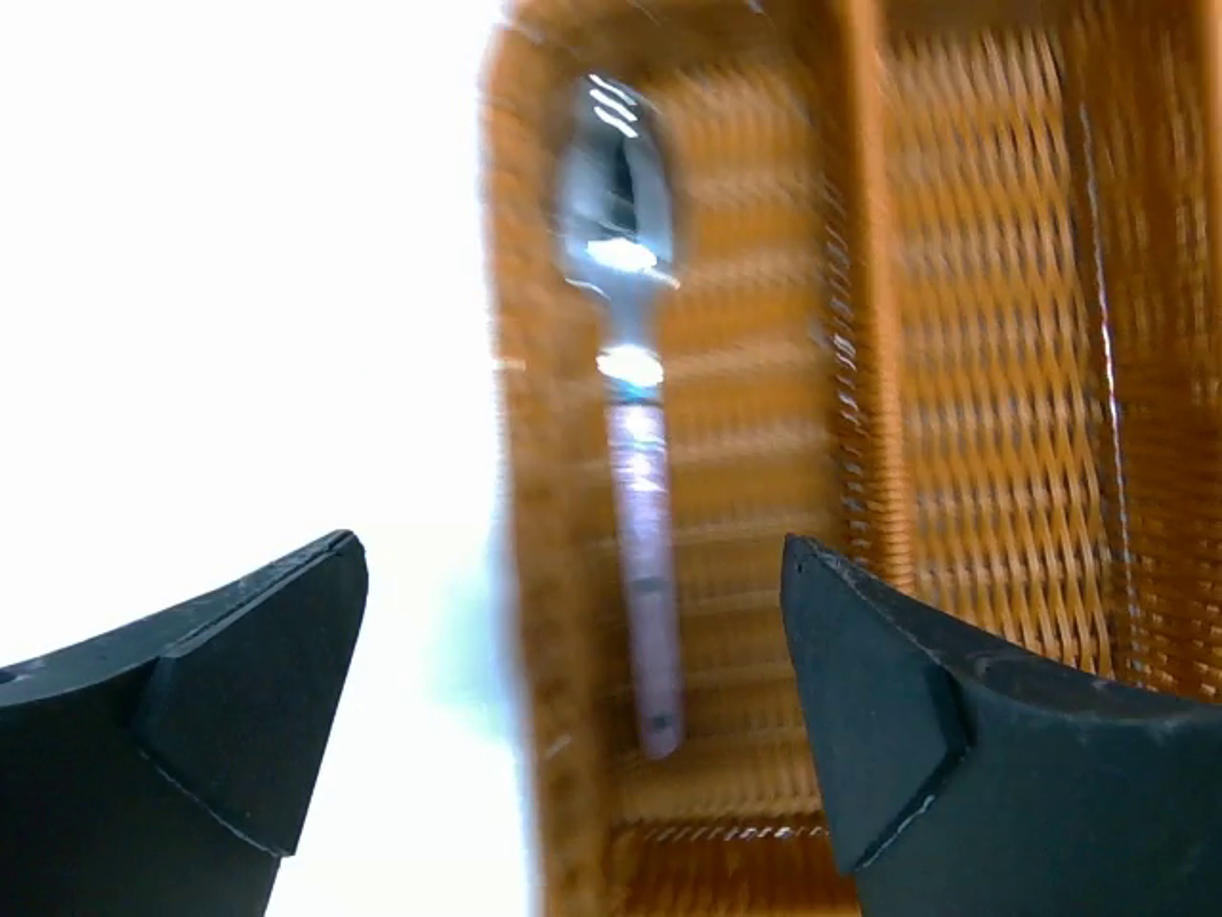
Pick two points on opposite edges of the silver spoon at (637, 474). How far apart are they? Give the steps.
Real span ≈ 21.7 cm
Edge pixels: (602, 77), (663, 755)
Apparent span = √((663 - 602)² + (755 - 77)²) = 681 px
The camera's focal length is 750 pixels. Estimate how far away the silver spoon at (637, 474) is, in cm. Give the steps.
Distance = focal length × real span / apparent span = 750 × 21.7 / 681 = 23.9 cm
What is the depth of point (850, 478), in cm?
24.3
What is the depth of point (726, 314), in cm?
24.7
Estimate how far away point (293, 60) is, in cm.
27.9
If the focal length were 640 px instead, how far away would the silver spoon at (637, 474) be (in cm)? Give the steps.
Distance = focal length × real span / apparent span = 640 × 21.7 / 681 = 20.4 cm
